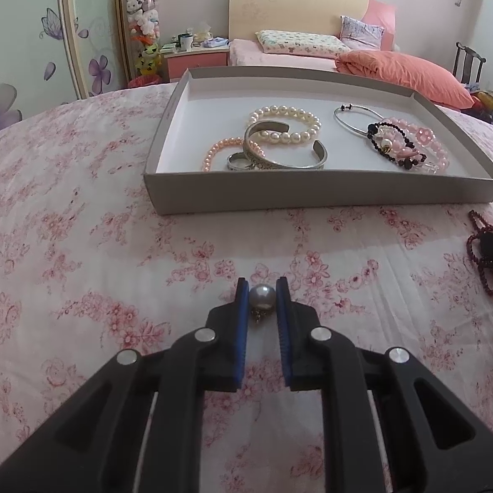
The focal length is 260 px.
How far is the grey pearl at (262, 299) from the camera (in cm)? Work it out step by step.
True size ≈ 1.3 cm
Opposite edges: (262, 283), (262, 310)
Apparent size = 310 − 283 = 27 px
Distance = focal length × true size / apparent size = 260 × 1.3 / 27 = 12.5 cm
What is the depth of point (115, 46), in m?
1.35
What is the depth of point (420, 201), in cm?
17.4
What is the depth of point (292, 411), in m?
0.09
